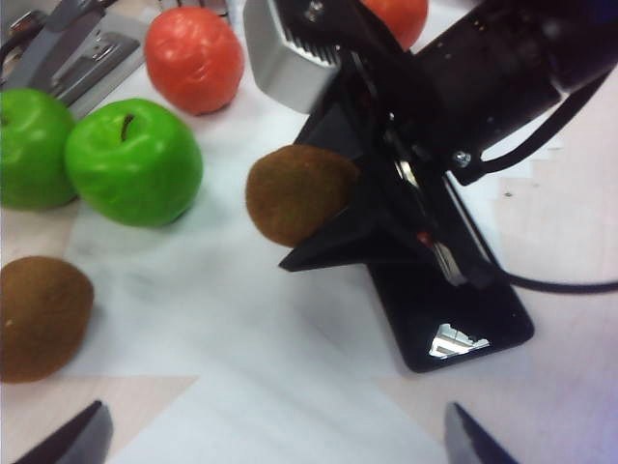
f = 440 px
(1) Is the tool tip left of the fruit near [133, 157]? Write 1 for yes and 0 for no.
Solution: 0
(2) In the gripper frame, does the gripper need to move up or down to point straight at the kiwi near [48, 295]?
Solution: The gripper should go down.
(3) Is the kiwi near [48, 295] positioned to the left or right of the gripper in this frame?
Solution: Left, no doubt.
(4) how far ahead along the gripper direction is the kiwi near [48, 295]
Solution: The kiwi near [48, 295] is 4.9 in ahead.
